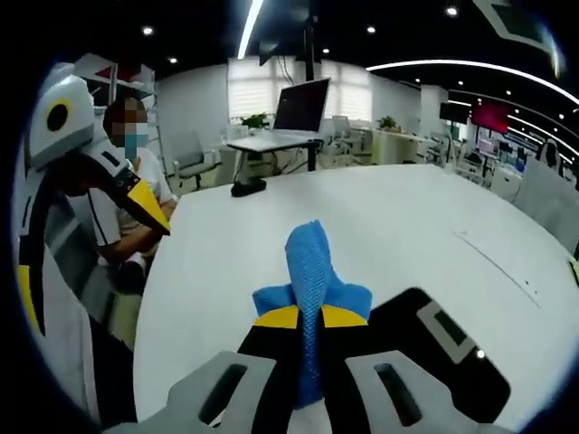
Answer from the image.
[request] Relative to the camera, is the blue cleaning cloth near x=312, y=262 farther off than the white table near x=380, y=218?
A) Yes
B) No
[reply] B) No
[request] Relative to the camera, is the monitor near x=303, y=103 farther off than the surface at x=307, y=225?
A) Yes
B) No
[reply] A) Yes
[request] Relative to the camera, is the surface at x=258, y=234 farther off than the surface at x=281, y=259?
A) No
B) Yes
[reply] B) Yes
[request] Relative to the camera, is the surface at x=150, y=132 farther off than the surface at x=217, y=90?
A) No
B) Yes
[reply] A) No
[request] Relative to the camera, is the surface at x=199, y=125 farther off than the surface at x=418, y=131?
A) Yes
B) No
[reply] B) No
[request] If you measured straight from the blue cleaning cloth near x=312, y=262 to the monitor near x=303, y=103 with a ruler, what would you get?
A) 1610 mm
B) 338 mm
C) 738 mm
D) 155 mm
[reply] C) 738 mm
